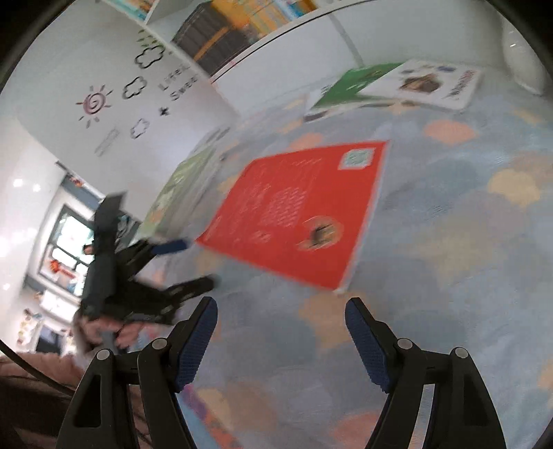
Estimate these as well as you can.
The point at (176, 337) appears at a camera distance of 7.3 centimetres.
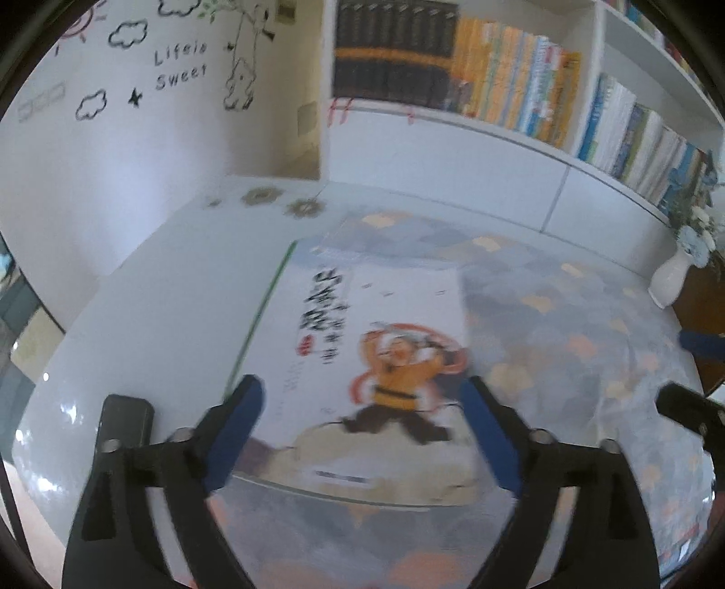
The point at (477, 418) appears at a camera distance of 8.8 centimetres.
